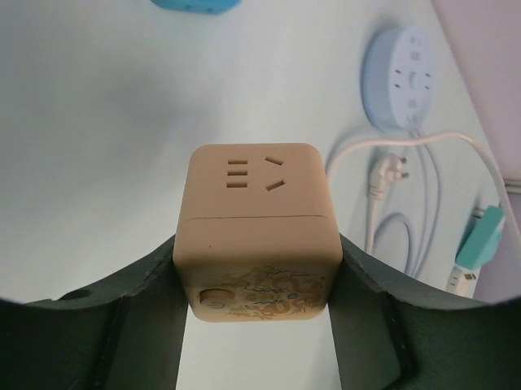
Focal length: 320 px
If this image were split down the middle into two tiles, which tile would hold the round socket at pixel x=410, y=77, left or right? right
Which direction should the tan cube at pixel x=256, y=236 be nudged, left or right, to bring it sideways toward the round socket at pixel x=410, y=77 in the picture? right
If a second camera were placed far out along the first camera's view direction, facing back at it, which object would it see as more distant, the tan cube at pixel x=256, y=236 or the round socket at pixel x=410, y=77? the tan cube
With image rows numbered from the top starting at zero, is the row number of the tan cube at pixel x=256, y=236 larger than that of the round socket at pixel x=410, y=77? yes
